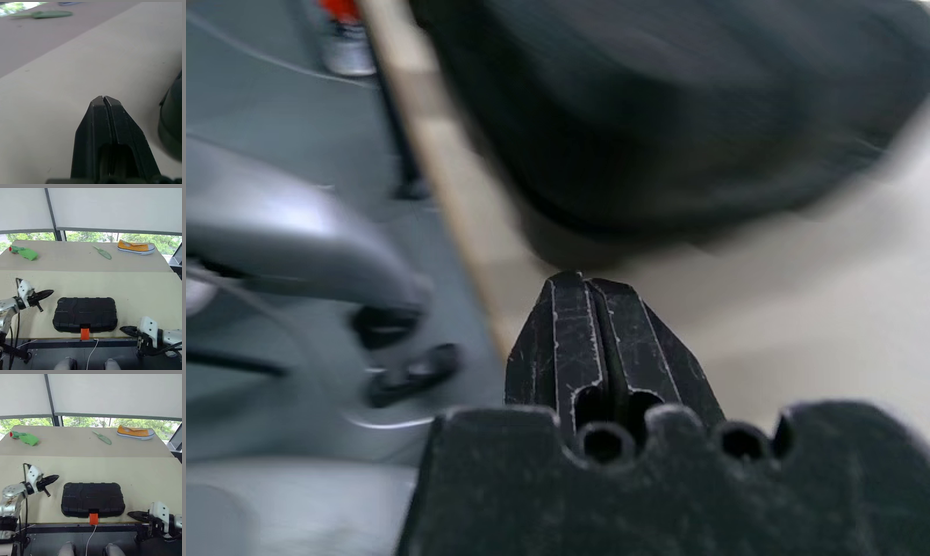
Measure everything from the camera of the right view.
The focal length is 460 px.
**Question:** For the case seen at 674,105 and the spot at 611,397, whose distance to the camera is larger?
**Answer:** I think the case seen at 674,105.

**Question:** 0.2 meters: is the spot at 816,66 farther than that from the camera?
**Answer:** no

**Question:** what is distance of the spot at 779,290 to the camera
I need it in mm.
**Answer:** About 156 millimeters from the camera.

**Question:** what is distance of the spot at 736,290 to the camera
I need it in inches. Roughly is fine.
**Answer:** The depth is 6 inches.

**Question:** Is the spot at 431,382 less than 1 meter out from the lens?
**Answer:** yes

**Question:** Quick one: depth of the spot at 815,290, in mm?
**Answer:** 158 millimeters or so.

